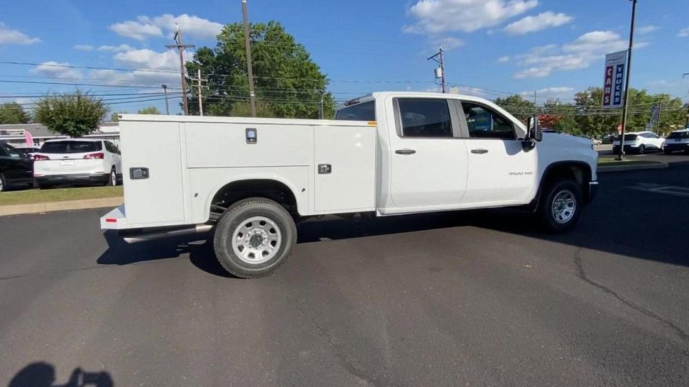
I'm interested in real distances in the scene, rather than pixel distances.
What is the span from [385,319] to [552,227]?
3890 mm

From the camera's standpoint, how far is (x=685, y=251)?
16.9 ft

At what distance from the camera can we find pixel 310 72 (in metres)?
61.7

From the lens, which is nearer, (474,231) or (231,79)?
(474,231)

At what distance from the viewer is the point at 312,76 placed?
61826 mm

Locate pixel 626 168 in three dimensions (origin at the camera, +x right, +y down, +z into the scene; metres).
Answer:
(11.64, -1.02, 16.11)

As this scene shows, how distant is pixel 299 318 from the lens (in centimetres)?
347

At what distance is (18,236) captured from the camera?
651 centimetres

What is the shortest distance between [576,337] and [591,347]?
0.48ft

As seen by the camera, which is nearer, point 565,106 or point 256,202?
point 256,202

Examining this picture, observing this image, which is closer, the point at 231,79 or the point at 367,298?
the point at 367,298

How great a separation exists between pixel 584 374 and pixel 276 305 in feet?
8.22

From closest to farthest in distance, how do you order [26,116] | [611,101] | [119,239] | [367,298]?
[367,298] < [119,239] < [611,101] < [26,116]

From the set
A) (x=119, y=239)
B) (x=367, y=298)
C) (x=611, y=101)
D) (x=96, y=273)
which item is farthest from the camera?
(x=611, y=101)

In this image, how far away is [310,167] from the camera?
443 cm

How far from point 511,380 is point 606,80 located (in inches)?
846

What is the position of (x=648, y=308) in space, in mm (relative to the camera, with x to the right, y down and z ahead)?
(2742, 1037, 3518)

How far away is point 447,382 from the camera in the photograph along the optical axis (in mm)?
2535

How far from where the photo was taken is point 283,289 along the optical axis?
4.11m

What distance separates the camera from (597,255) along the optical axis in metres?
5.04

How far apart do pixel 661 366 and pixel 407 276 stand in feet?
7.49

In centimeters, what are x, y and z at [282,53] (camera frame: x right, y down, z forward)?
(-946, -2131, 6009)

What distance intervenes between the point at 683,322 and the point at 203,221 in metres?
4.49
